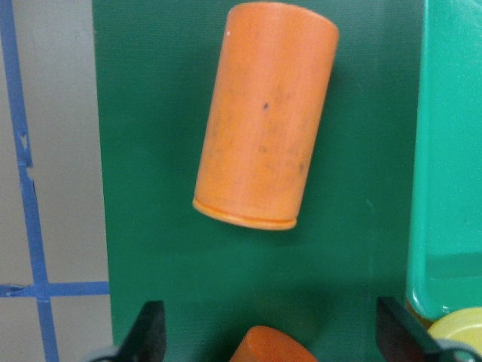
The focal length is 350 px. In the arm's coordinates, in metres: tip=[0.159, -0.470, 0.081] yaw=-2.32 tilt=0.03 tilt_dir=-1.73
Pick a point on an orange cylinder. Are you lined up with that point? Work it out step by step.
Orange cylinder: pixel (279, 49)
Where the gripper would land: (265, 292)
Error right in the picture ≈ 0.005 m
Error up in the picture ≈ 0.108 m
Picture right, in the arm's axes = (cos(yaw), sin(yaw)) = (cos(-2.32), sin(-2.32)) = (-0.681, -0.732)
Picture up, in the arm's axes = (-sin(yaw), cos(yaw)) = (0.732, -0.681)
Move = error right · picture right + error up · picture up = 0.005 · (-0.681, -0.732) + 0.108 · (0.732, -0.681) = (0.076, -0.077) m
New position = tip + move = (0.159, -0.470) + (0.076, -0.077) = (0.235, -0.547) m
Distance to move = √(0.076² + (-0.077)²) = 0.108 m
Lined up (within 0.02 m)? 0.108 ≥ 0.02, so no
